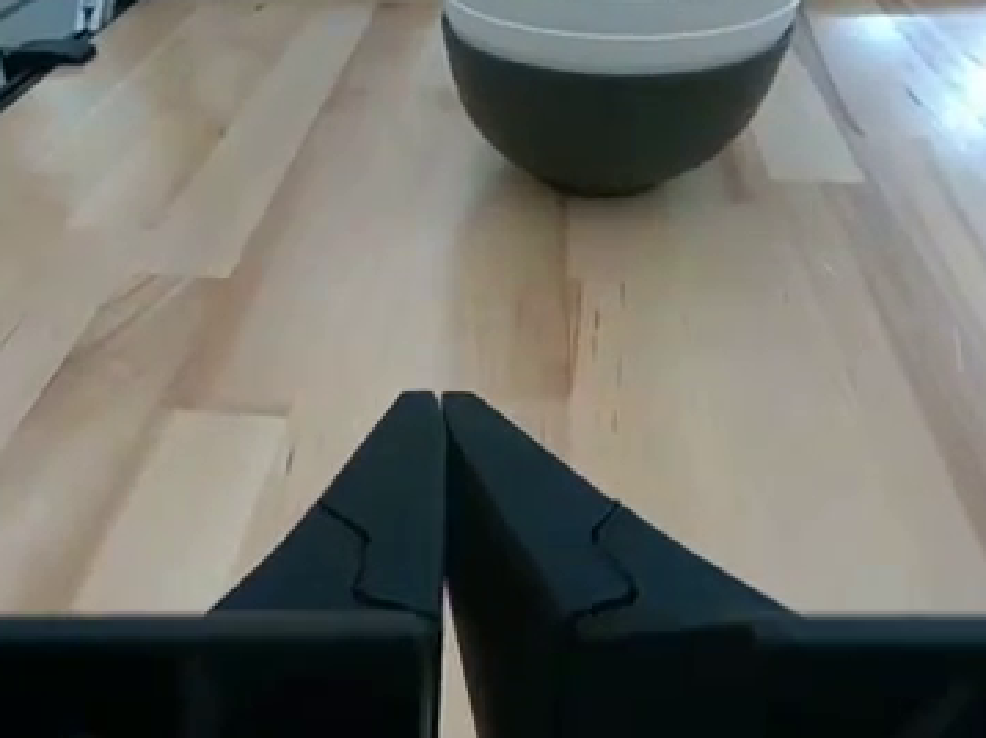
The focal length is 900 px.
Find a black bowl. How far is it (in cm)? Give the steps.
Position in the image: (601, 133)
Edges: (463, 106), (749, 118)
Apparent size = √((749 - 463)² + (118 - 106)²) = 286 px
True size ≈ 11.8 cm
Depth = focal length · true size / apparent size = 900 · 11.8 / 286 = 37.1 cm
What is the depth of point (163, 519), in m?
0.27
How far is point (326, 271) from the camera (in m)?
0.38
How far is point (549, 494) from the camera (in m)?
0.08
